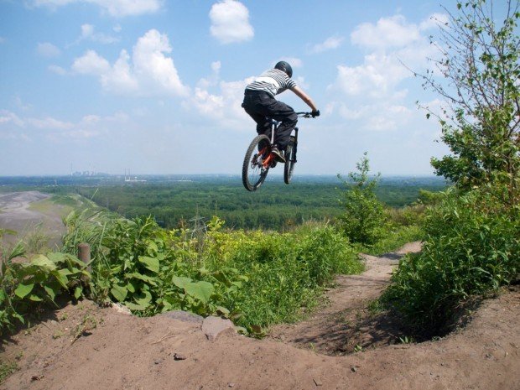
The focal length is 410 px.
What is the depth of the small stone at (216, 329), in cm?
341.0
